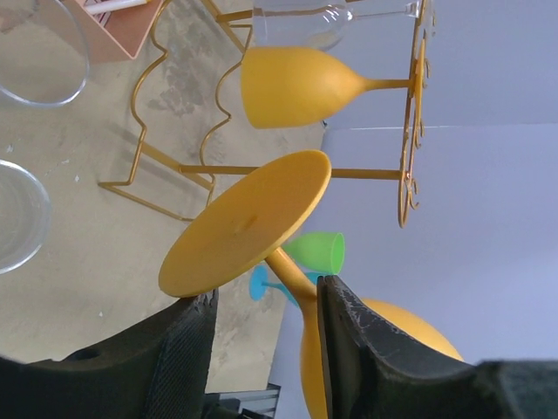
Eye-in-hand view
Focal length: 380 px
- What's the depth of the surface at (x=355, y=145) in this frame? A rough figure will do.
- 43 inches
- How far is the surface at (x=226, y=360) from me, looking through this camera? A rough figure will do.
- 28 inches
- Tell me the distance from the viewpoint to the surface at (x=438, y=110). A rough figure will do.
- 37 inches
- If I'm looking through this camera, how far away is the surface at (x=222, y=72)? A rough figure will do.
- 25 inches
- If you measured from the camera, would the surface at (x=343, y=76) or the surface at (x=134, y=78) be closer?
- the surface at (x=343, y=76)
